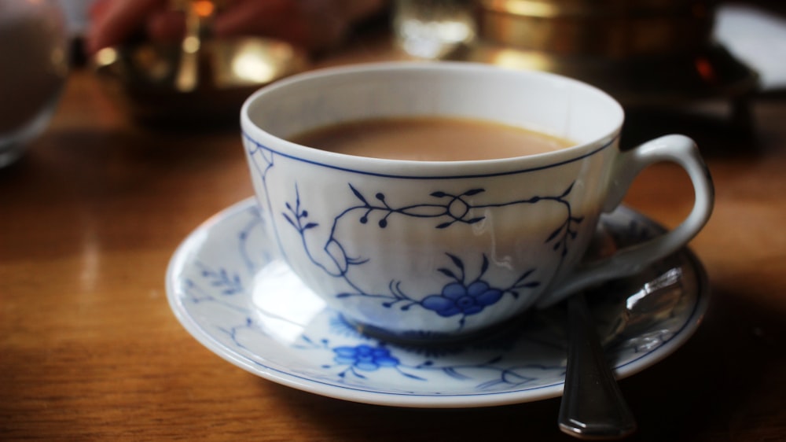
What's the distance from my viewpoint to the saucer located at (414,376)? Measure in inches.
12.0 inches
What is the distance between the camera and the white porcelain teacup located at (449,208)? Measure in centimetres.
28.7 centimetres
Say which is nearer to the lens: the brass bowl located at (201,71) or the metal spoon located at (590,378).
The metal spoon
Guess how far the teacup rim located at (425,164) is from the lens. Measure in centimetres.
28.1 centimetres
